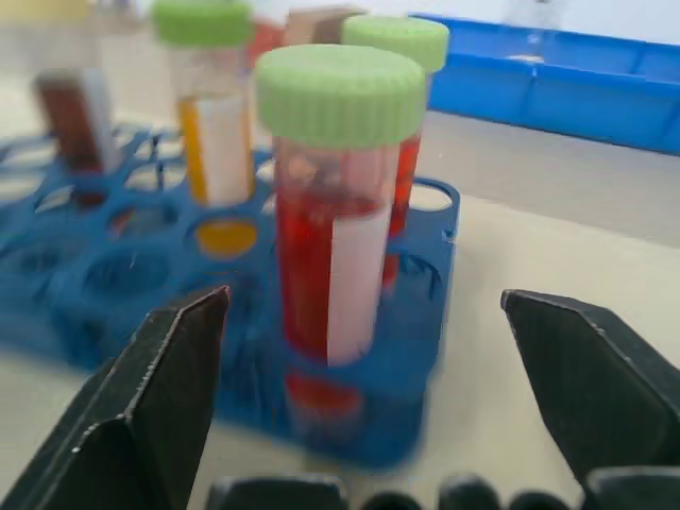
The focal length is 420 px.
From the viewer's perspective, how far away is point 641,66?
49.6 cm

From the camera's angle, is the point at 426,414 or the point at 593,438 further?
the point at 426,414

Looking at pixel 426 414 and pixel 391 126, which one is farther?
pixel 426 414

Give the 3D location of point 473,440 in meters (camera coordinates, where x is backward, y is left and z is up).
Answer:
(-0.146, -0.048, -0.065)

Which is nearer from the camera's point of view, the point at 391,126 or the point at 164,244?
the point at 391,126

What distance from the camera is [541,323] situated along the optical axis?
0.086 meters

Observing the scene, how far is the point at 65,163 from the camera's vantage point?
190 millimetres

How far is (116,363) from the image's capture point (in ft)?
0.210

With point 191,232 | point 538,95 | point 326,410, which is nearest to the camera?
point 326,410

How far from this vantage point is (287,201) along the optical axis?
3.70 inches

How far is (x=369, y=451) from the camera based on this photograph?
0.454ft

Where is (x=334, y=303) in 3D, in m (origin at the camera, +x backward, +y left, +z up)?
(-0.103, 0.000, -0.012)

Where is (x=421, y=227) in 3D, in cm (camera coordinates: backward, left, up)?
(-17.7, -3.6, 1.1)

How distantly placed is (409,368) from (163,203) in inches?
5.00

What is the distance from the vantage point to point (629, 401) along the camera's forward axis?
0.063 m

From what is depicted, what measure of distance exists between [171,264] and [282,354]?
6.1cm

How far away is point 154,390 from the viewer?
6.1 centimetres

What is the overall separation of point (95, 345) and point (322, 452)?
0.087m

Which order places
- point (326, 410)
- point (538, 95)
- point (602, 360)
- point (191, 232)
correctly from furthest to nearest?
point (538, 95)
point (191, 232)
point (326, 410)
point (602, 360)

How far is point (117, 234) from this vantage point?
0.164m

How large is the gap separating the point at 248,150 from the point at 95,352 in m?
0.097

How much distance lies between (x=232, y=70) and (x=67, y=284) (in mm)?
94
